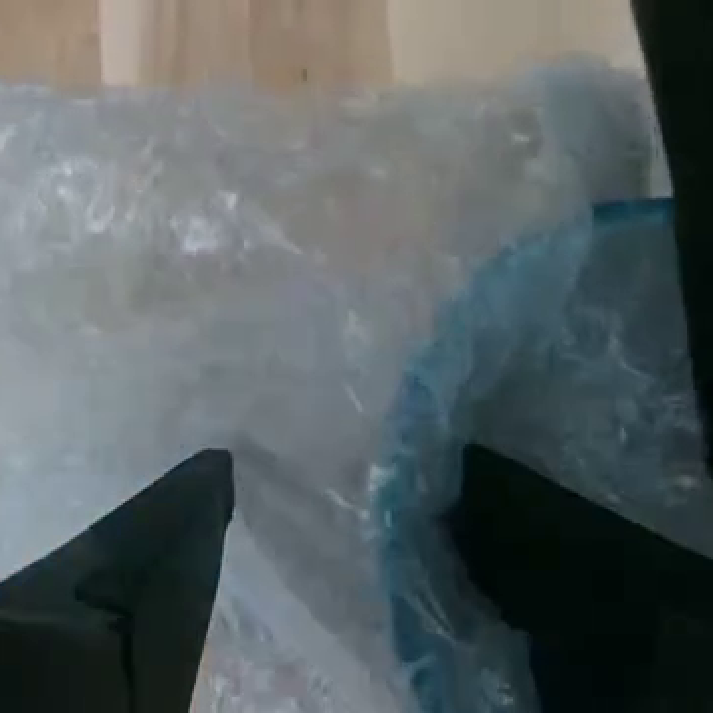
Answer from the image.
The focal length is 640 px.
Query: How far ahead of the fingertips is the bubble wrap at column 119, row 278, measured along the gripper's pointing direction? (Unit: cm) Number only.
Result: 4.5
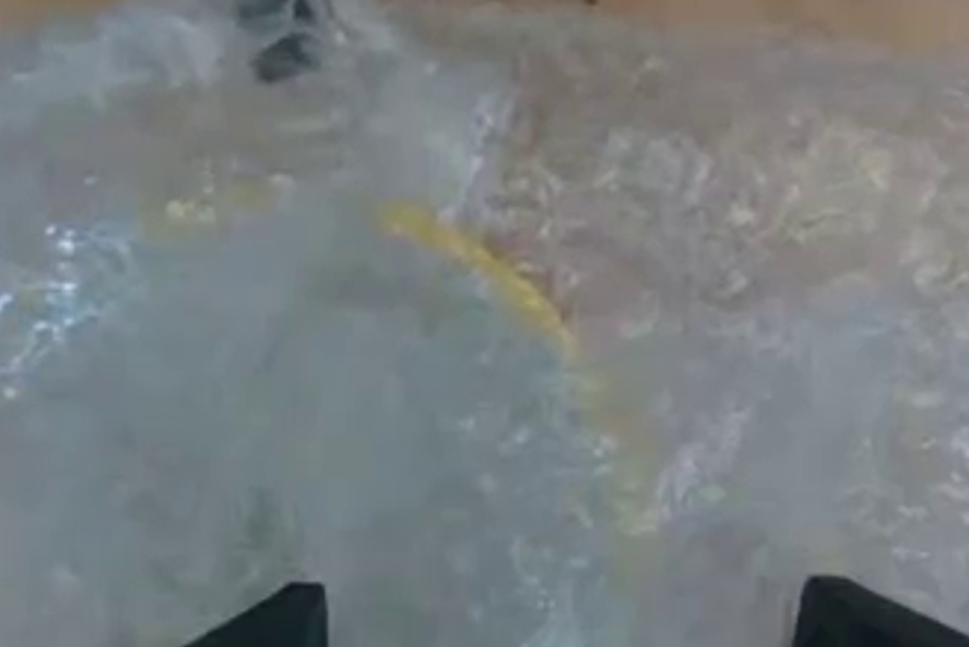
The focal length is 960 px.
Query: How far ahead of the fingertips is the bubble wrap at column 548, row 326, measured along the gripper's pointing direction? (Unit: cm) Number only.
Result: 11.5
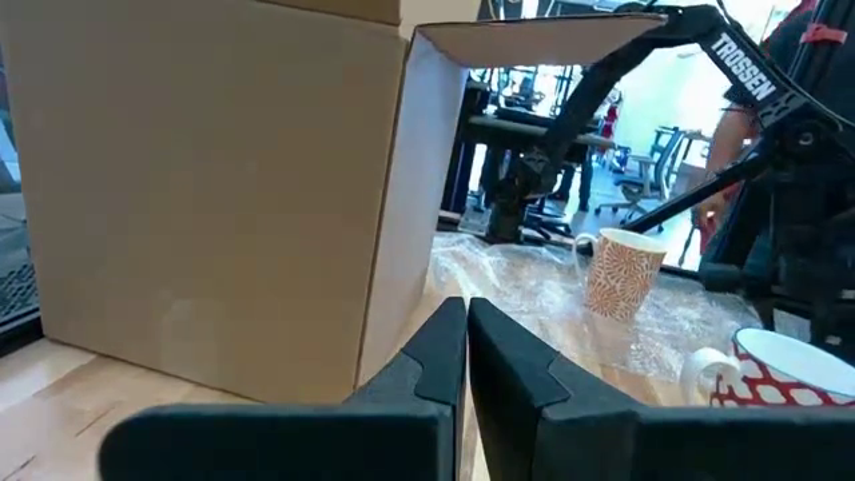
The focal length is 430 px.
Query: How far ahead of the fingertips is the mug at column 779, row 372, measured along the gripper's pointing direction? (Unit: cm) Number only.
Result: 17.4
